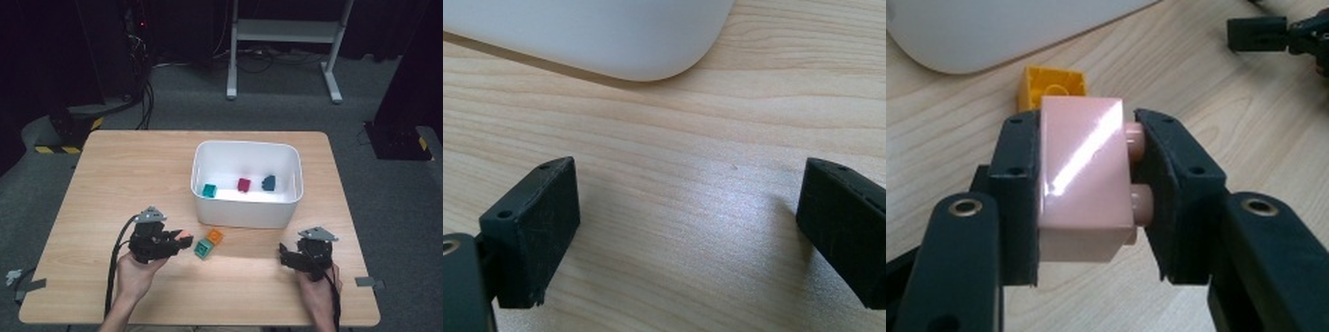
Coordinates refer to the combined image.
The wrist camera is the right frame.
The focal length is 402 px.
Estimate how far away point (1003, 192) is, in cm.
7.6
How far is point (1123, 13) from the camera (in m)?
0.264
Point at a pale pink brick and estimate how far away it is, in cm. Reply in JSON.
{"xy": [1082, 177], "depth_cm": 9.1}
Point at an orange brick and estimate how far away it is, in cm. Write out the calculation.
Pixel: (1055, 84)
Edge pixels: (1019, 89), (1082, 77)
Apparent span = sqrt((1082 - 1019)^2 + (89 - 77)^2) = 64 px
Physical span ≈ 3.5 cm
Distance from the camera = focal length * physical span / apparent span = 402 * 3.5 / 64 = 22.0 cm
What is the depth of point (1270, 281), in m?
0.054
